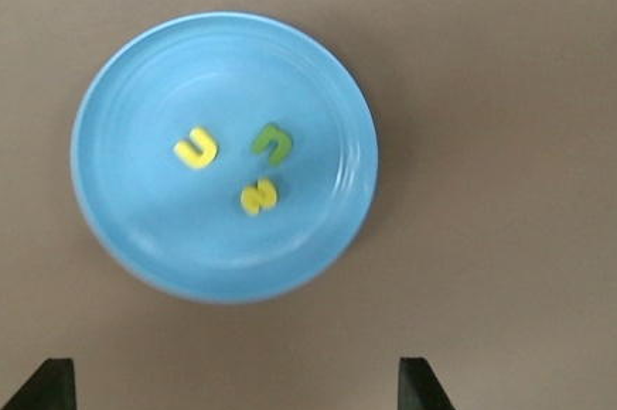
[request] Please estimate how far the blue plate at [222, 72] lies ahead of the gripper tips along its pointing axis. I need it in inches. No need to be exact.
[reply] around 8 inches
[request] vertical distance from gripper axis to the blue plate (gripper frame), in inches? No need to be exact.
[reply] up 4 inches
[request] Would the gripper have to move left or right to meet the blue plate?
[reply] left
